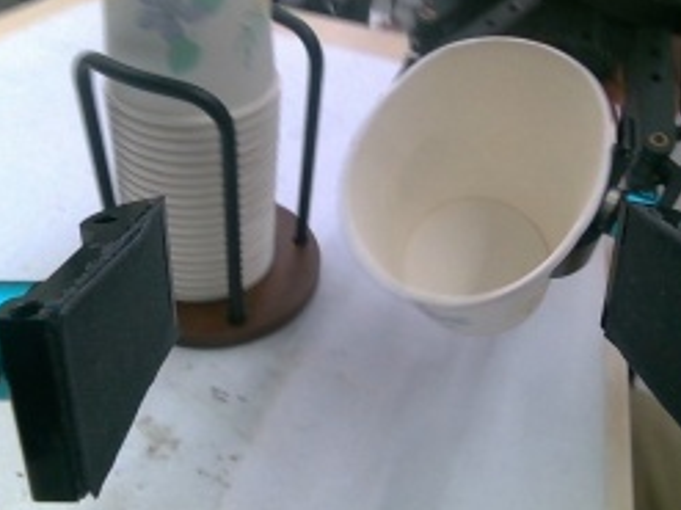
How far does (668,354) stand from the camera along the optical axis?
9.1 cm

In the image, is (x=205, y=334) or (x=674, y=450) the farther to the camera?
(x=674, y=450)

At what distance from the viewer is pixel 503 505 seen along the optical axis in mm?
238

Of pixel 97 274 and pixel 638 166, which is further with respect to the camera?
pixel 638 166

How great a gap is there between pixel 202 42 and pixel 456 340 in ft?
0.60

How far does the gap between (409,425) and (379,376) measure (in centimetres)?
2.8

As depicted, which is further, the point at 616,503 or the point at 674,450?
the point at 674,450

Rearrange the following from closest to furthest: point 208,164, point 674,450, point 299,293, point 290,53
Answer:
point 208,164, point 299,293, point 674,450, point 290,53

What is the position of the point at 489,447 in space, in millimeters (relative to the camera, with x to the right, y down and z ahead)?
(63, 81, 257)

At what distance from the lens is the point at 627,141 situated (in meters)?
0.18

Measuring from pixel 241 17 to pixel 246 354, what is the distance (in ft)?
0.49

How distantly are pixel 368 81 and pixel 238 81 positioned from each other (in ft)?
1.00

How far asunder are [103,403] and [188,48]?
0.525ft

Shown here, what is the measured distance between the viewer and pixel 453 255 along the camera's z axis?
178mm

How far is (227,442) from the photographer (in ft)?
0.81

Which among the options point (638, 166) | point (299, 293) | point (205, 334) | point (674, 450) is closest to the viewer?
point (638, 166)

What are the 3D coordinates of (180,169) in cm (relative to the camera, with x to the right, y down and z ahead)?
(-6.4, -3.4, 23.6)

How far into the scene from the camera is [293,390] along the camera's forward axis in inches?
10.57

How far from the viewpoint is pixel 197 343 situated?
0.904 ft

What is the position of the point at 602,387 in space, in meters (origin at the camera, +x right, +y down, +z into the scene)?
(0.124, 0.063, 0.287)

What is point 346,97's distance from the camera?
1.584 ft

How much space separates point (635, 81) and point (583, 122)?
0.162 feet

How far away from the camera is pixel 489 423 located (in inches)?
10.47
